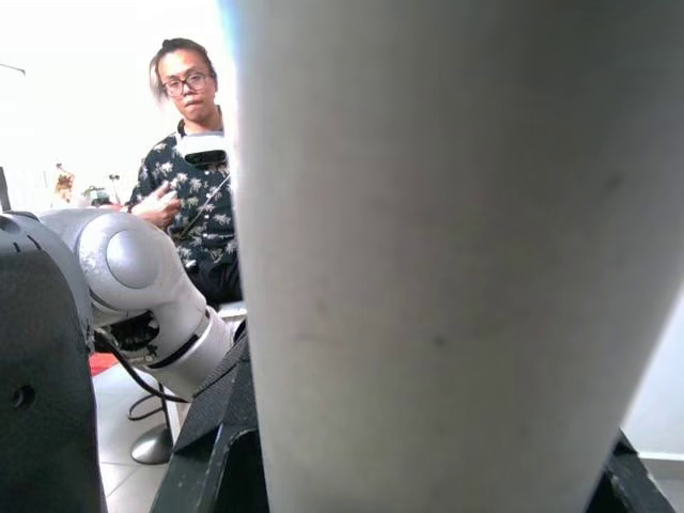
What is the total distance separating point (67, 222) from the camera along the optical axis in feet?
0.922

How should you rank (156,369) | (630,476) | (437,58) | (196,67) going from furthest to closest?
1. (196,67)
2. (156,369)
3. (630,476)
4. (437,58)

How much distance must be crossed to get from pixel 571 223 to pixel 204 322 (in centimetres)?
32.9

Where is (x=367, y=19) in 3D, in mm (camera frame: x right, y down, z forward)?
(2, -22, 40)

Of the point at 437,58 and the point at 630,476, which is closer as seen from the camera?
the point at 437,58

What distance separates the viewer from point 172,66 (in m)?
1.179

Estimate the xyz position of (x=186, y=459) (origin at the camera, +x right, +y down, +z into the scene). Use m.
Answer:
(-0.023, 0.030, 0.063)

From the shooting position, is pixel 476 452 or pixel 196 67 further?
pixel 196 67

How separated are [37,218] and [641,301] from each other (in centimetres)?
31.5

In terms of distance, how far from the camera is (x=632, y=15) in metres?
0.037

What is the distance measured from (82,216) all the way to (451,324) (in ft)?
1.010

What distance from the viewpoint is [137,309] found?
291 mm

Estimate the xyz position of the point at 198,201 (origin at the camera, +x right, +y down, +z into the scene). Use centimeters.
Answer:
(-41.0, -14.9, 124.7)

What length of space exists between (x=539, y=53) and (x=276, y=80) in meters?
0.025

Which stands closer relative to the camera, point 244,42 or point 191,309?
point 244,42

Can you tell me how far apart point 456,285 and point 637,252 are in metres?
0.019

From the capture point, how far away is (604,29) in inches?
1.46

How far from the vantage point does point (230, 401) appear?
0.069 m

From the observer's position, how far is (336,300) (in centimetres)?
5.0

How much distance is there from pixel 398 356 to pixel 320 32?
36mm

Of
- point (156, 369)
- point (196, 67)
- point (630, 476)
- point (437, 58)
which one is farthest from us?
point (196, 67)

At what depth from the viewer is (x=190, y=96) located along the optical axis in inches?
48.11

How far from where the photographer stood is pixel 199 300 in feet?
1.125
